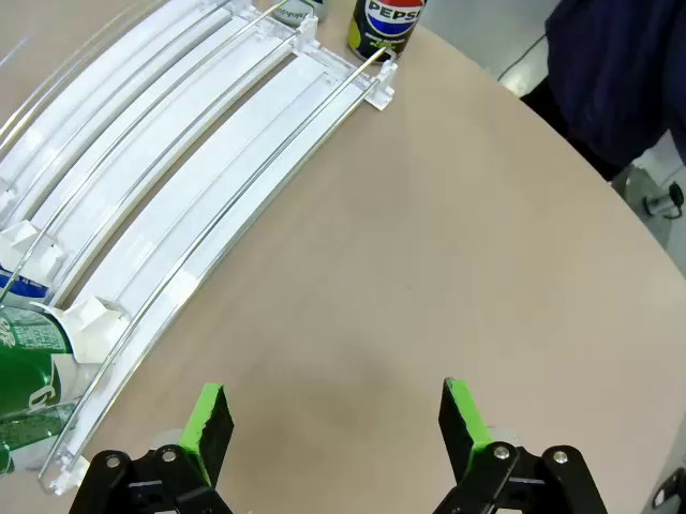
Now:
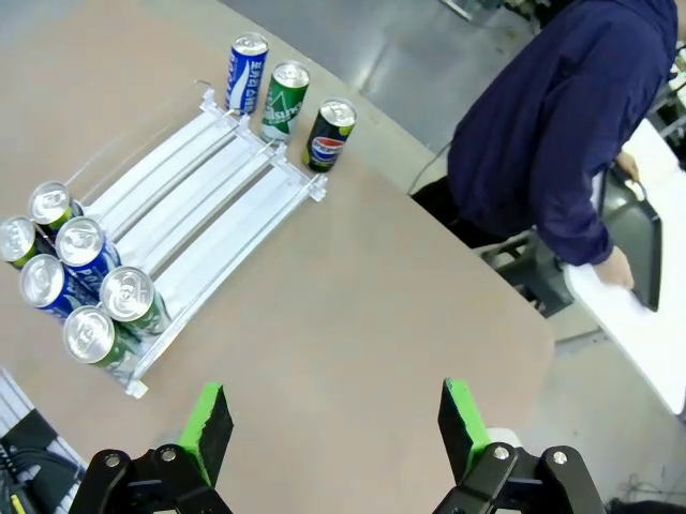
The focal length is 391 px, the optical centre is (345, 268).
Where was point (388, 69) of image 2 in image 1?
out of view
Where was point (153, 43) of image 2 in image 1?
out of view
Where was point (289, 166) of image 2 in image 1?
[326, 53]
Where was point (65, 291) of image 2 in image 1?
out of view
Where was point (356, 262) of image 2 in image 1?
[457, 216]
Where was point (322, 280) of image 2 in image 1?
[398, 251]
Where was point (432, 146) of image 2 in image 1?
[491, 70]
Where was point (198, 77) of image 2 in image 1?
out of view
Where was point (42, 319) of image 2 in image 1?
out of view
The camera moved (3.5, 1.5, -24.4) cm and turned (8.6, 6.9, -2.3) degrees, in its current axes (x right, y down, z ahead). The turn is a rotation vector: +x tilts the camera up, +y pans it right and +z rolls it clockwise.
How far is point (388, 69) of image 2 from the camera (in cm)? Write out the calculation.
In image 1: out of view, so can't triangulate
Depth by eye ~ 198.0 cm
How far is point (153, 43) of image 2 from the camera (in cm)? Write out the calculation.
In image 1: out of view, so can't triangulate
Depth by eye ~ 57.1 cm
